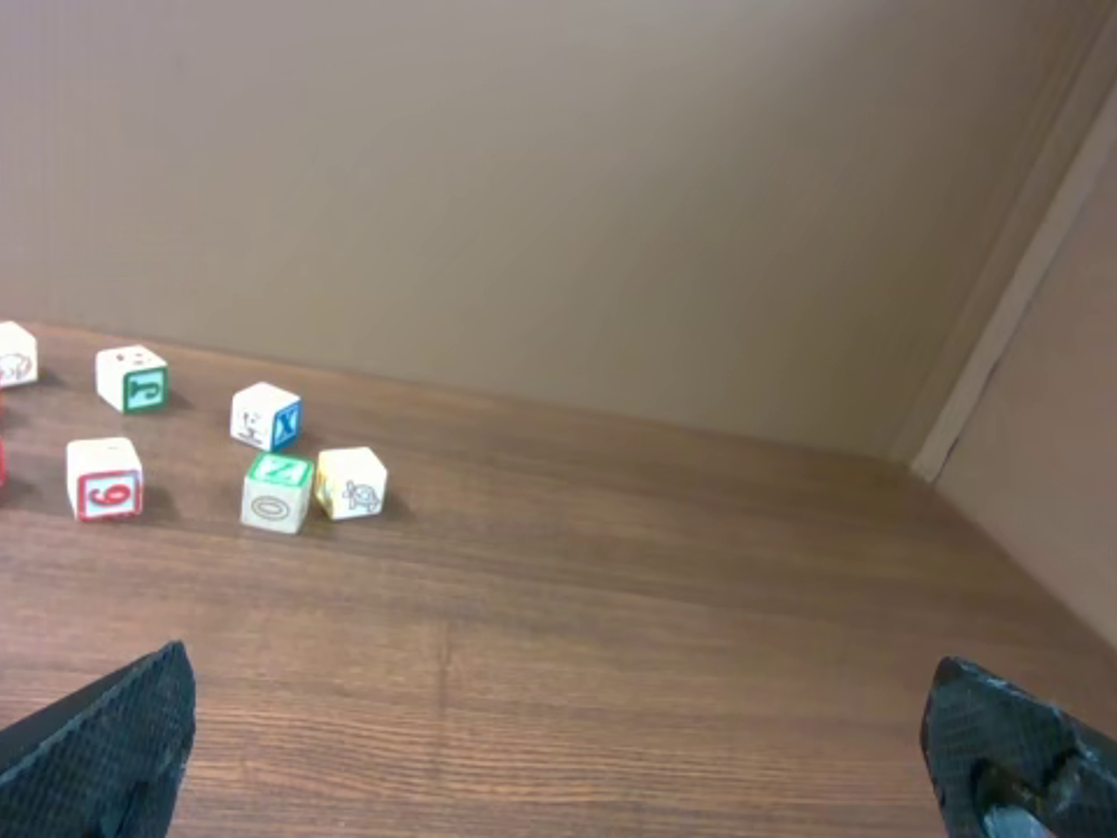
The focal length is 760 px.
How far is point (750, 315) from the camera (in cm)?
65.7
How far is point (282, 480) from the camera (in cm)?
40.2
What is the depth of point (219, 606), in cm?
35.0
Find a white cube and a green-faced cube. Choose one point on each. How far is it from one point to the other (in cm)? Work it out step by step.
White cube: at (352, 473), depth ≈ 42.8 cm
Green-faced cube: at (280, 476), depth ≈ 40.3 cm
Offset across the image ≈ 3.2 cm
Depth offset = 42.8 − 40.3 = 2.5 cm
Total distance = √(offset across the image² + depth offset²) = √(3.2² + 2.5²) = 4.1 cm
